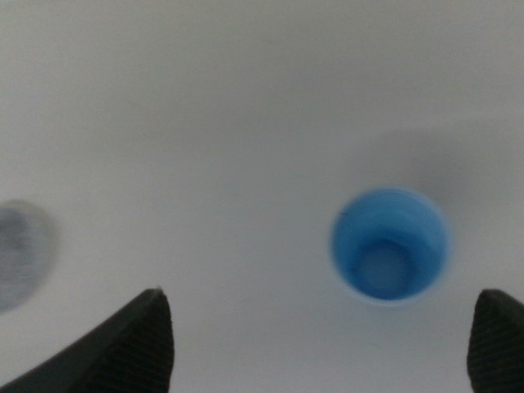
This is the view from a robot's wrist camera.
The forward offset of the cup @ (391,246) from the gripper's fingertips along the approach axis is 220 mm.
In this image, the cup @ (391,246) sits on the gripper's right.
